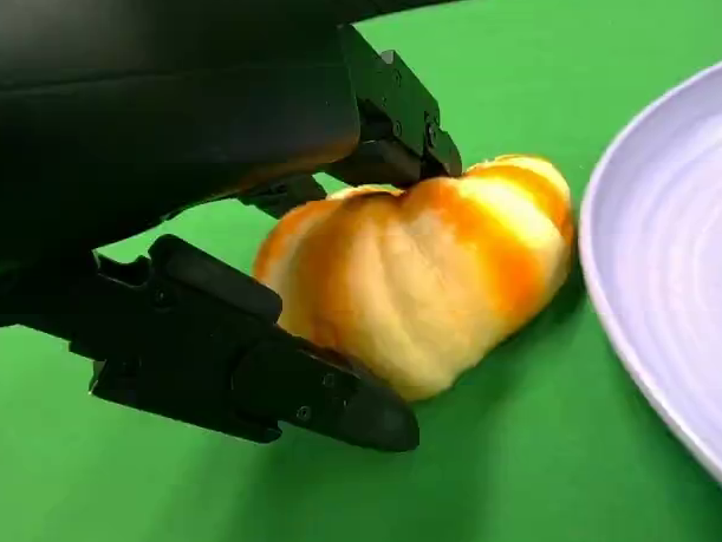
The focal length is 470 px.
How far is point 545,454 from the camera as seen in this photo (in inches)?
4.37

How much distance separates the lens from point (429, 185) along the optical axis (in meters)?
0.129

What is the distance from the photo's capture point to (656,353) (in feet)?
0.358

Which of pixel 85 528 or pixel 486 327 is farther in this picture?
pixel 85 528

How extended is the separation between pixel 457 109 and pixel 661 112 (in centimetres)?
12.5

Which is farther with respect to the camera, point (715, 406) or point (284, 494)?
point (284, 494)

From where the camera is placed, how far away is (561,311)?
0.138 metres

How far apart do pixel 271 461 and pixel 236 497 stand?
0.54 inches

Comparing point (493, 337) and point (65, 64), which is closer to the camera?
point (65, 64)

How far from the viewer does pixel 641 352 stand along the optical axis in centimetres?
10.6

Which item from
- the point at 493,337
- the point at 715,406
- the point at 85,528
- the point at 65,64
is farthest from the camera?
the point at 85,528

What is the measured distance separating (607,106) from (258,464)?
0.670 ft

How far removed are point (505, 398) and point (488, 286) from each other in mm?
32

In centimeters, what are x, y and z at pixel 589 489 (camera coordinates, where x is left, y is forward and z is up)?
(-5.1, 10.2, -4.9)

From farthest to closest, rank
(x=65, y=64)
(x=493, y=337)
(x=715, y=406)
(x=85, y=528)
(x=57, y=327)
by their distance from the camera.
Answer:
(x=85, y=528) → (x=493, y=337) → (x=715, y=406) → (x=57, y=327) → (x=65, y=64)

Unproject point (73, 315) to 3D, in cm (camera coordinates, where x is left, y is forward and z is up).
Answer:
(4.7, 7.7, -0.7)

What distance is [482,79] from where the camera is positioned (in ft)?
0.891

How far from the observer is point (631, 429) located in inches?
4.23

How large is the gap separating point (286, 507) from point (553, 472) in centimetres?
7.1

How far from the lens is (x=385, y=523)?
114 millimetres

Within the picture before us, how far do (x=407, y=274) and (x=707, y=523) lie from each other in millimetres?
81

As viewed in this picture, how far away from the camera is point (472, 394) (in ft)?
0.427

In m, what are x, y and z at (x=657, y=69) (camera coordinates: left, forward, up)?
(-0.137, 0.211, 0.094)
